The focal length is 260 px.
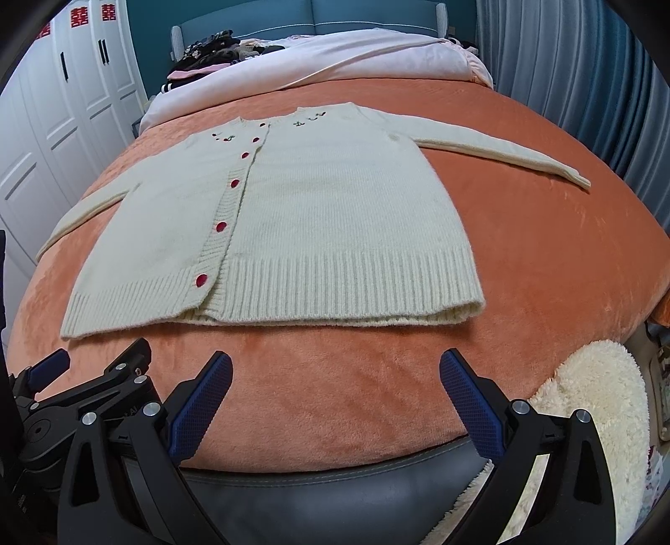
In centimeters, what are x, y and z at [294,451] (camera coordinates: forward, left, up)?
(14.3, 2.8, -10.9)

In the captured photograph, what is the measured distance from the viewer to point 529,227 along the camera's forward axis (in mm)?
252

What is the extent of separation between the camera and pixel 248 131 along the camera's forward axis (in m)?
0.439

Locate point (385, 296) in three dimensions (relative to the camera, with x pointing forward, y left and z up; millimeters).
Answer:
(194, -36, -9)

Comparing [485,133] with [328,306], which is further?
[485,133]

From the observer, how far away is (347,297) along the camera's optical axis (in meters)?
0.197

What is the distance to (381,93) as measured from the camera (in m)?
0.621

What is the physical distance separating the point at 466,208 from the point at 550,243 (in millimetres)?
119

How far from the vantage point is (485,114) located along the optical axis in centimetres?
55.1

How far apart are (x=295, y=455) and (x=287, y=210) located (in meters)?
0.226

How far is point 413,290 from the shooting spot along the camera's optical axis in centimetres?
19.3

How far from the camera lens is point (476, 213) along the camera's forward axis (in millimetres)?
265

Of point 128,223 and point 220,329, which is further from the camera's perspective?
point 128,223

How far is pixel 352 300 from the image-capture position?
19.4cm

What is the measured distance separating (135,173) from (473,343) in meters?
0.653

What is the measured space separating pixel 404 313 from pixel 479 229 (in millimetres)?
150

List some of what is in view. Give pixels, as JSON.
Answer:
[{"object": "fluffy cream rug", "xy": [598, 417]}]

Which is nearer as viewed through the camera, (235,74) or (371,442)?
(371,442)
